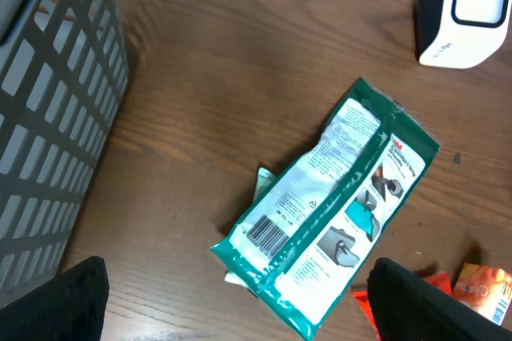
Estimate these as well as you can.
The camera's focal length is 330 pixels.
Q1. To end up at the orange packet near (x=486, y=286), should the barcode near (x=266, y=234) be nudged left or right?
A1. right

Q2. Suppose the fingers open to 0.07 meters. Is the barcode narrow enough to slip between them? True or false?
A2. True

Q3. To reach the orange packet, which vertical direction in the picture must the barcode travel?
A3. down

